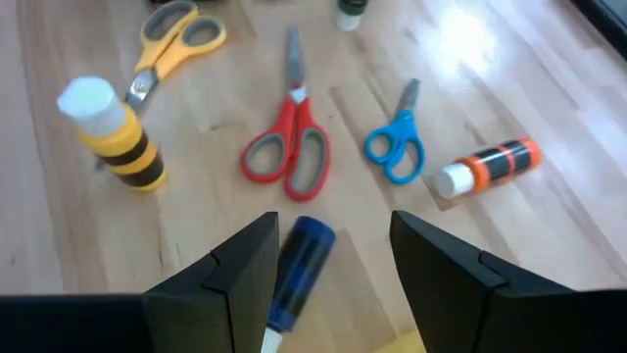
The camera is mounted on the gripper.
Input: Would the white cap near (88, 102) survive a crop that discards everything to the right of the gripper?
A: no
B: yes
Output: B
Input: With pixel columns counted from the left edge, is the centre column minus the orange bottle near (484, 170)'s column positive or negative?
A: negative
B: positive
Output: A
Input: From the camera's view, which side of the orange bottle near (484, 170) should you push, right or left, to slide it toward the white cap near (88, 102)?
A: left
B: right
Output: B
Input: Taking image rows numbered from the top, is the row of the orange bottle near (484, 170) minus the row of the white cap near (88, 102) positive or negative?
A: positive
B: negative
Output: A
